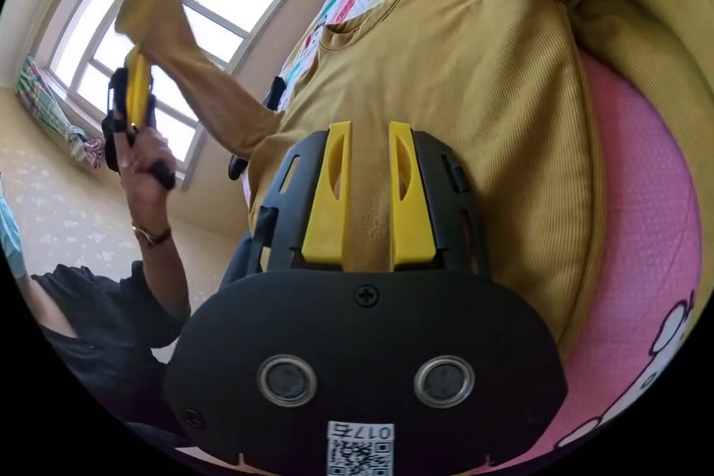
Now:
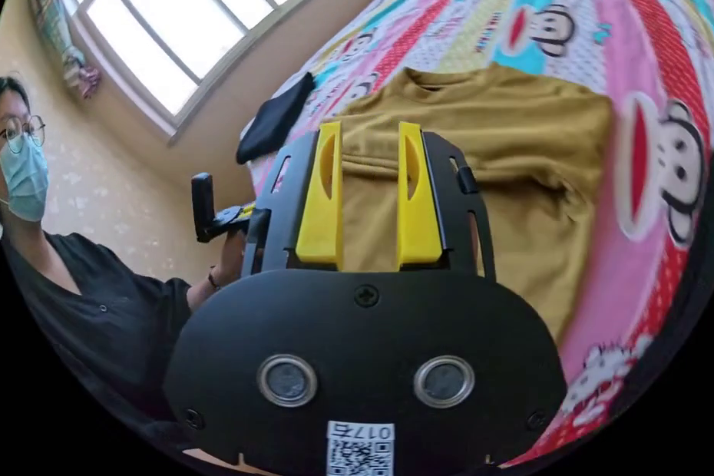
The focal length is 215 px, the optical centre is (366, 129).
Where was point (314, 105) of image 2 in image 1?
[282, 103]
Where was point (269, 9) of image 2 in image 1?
[240, 39]
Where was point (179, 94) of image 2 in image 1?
[182, 142]
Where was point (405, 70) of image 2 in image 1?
[327, 27]
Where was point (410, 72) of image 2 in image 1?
[331, 26]
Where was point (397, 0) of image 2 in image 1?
out of view
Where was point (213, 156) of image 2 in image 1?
[226, 190]
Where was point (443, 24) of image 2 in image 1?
out of view
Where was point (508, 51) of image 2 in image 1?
out of view
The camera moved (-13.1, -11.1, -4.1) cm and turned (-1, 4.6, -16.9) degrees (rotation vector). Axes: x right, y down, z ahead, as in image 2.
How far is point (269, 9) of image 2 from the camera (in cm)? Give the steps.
Same point in image 1: (240, 39)
Lens distortion: too large to triangulate
Depth by eye ≈ 152.3 cm
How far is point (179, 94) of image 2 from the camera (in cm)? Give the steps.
Same point in image 1: (182, 142)
Lens distortion: too large to triangulate
Depth by eye ≈ 128.0 cm
